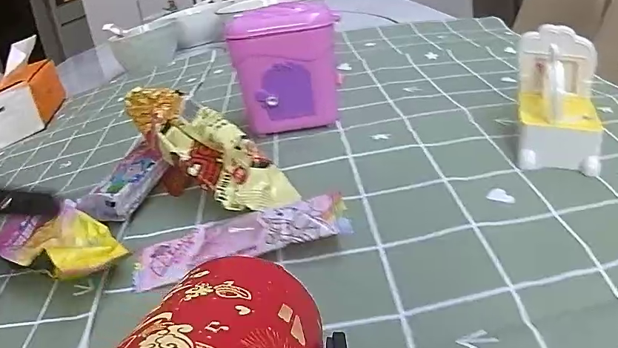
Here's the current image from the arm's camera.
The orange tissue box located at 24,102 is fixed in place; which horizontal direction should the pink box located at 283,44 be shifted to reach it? left
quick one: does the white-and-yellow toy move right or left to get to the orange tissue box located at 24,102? left
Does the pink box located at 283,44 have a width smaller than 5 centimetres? Nope.
